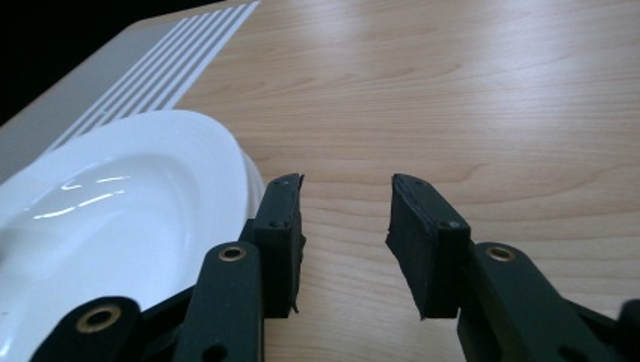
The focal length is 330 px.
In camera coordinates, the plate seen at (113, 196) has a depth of 20.8 centimetres.
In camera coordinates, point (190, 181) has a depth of 16.9 centimetres.
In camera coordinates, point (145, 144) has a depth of 19.9 centimetres.
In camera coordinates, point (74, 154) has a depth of 21.4 centimetres.
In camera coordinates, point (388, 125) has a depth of 21.7 centimetres.
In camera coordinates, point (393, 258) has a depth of 15.6 centimetres.
